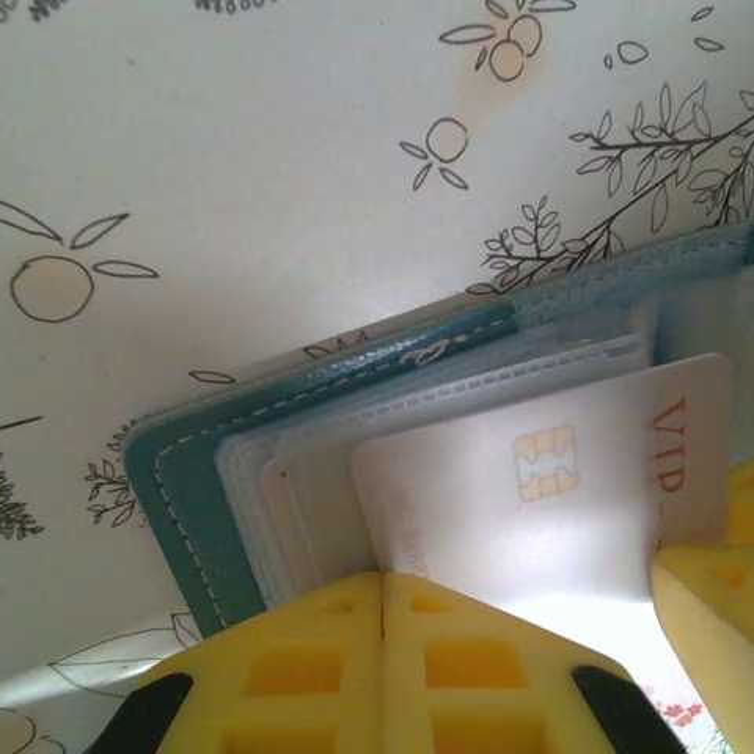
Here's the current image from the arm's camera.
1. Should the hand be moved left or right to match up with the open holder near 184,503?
The open holder near 184,503? left.
